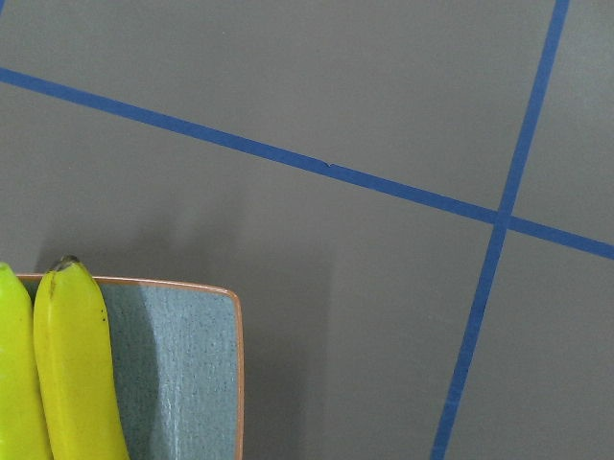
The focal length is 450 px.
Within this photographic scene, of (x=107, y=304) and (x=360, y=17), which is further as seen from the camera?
(x=360, y=17)

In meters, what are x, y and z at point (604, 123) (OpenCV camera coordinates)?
(0.222, -0.081, 0.330)

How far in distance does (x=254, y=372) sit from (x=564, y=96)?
0.31 meters

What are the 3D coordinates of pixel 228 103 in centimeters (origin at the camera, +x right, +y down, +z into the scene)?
(-5.8, -9.4, 32.8)

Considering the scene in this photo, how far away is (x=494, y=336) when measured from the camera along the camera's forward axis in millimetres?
325

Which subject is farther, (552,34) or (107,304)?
(552,34)

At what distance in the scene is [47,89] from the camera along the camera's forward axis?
1.072ft

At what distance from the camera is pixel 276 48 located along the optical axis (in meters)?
0.33

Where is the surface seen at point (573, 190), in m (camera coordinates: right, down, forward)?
(0.197, -0.031, 0.329)

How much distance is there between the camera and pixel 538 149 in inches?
12.96

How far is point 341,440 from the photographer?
0.32m

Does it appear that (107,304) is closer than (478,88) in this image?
Yes

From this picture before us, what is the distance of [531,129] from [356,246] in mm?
156

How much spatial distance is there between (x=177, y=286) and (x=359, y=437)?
174 mm

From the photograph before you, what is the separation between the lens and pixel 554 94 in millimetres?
330

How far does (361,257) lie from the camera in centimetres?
32.6

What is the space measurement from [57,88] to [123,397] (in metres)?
0.23

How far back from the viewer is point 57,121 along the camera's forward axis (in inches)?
12.85

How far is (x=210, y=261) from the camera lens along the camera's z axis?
0.33 m

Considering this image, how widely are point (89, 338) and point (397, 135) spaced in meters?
0.24

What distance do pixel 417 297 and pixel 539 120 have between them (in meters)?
0.16
